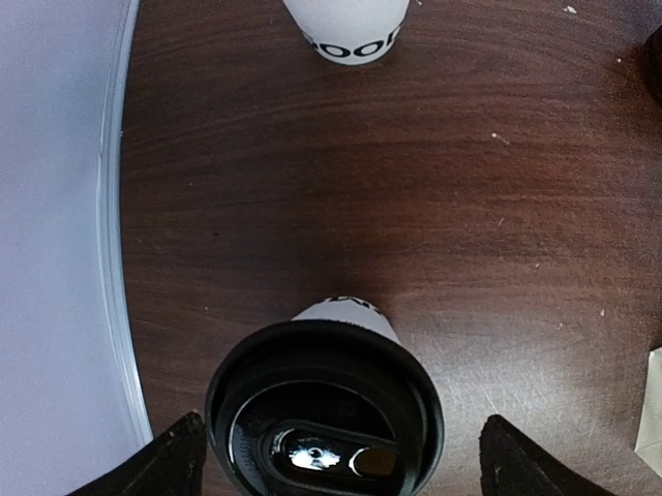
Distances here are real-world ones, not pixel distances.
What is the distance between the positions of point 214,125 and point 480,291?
0.21 meters

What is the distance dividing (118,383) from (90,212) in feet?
0.51

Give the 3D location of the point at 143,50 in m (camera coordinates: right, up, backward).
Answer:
(-0.163, 0.173, -0.222)

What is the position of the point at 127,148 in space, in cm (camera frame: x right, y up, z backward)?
(-16.7, 8.7, -23.0)

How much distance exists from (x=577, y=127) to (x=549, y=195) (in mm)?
58

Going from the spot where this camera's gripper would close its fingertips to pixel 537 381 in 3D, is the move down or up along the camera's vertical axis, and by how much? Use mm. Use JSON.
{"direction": "down", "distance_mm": 37}

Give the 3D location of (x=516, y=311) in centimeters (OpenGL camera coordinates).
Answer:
(11.9, -3.6, -21.3)

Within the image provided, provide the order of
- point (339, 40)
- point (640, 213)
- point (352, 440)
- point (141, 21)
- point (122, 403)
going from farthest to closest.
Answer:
point (122, 403) → point (141, 21) → point (640, 213) → point (339, 40) → point (352, 440)

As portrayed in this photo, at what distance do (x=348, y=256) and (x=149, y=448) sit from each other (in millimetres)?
168

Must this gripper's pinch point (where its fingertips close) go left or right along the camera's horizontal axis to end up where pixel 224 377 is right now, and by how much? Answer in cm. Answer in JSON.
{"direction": "left", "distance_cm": 4.1}

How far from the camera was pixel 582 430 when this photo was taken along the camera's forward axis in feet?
0.70

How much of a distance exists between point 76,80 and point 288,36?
190mm

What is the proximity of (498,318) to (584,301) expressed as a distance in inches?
2.80

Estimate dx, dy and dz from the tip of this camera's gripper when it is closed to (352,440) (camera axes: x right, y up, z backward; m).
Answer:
(0.003, -0.004, -0.006)

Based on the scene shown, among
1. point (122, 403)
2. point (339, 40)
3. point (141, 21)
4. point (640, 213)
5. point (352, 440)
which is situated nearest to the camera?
point (352, 440)

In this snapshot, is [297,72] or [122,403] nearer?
[297,72]

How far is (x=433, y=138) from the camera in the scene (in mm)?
208

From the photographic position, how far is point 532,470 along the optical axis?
0.203 ft

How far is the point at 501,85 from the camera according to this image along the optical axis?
0.20m

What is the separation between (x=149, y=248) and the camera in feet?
0.77

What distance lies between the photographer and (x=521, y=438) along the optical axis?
0.241ft

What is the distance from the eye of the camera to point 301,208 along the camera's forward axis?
22.1 cm

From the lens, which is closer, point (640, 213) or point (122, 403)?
point (640, 213)

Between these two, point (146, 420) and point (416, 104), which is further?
point (146, 420)

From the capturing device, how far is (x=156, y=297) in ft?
0.78

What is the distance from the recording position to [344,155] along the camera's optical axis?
0.705ft

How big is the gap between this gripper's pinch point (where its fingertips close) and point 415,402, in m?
0.03
